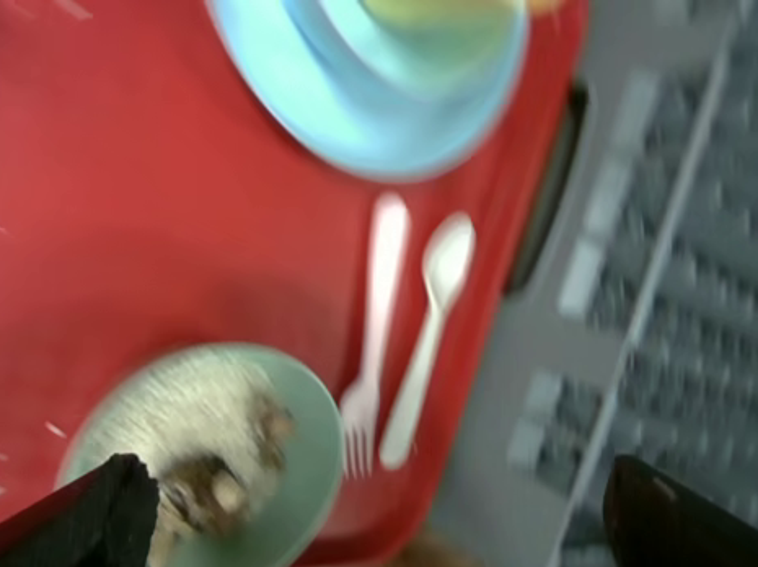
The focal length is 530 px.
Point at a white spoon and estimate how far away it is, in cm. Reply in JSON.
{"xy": [450, 246], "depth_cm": 31.7}
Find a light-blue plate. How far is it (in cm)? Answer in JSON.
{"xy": [392, 137], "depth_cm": 28.2}
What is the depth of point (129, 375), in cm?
23.6
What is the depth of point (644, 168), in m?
0.303
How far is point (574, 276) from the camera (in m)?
0.320
